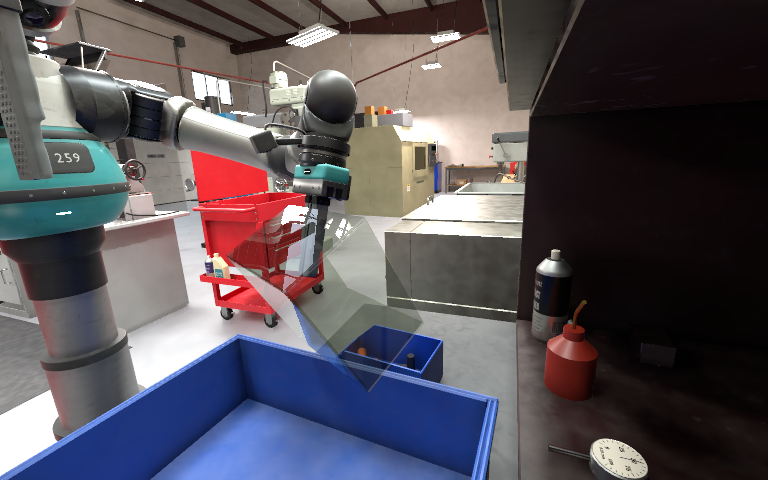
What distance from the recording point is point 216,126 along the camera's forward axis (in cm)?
64.4

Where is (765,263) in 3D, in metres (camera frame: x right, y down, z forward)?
(0.689, 0.042, 0.606)

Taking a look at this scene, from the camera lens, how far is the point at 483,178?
448.89 inches

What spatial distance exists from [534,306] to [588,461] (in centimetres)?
31.0

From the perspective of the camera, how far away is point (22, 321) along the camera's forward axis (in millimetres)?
2837

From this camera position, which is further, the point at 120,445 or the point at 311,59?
the point at 311,59

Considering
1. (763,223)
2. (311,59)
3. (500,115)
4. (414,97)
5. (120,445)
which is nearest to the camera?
(120,445)

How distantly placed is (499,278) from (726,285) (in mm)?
565

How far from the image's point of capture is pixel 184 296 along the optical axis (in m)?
3.006

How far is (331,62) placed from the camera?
12.307 meters

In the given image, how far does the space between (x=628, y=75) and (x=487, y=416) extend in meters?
0.379

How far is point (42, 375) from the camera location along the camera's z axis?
2.082 meters

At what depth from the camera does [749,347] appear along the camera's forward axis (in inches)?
25.33

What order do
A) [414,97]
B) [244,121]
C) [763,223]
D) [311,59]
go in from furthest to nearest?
[311,59], [414,97], [244,121], [763,223]

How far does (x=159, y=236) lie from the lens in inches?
108.73

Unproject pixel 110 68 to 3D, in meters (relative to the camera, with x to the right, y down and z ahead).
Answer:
(-7.709, -4.834, 9.449)

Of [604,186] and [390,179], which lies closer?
[604,186]

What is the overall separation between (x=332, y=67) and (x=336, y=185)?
13.590 meters

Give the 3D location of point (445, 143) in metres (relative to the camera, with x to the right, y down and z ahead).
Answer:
(2.122, -3.330, 11.568)

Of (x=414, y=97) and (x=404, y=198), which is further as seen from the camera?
(x=414, y=97)

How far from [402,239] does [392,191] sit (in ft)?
19.487

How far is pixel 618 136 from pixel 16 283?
4.160 m

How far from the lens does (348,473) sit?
0.427 m
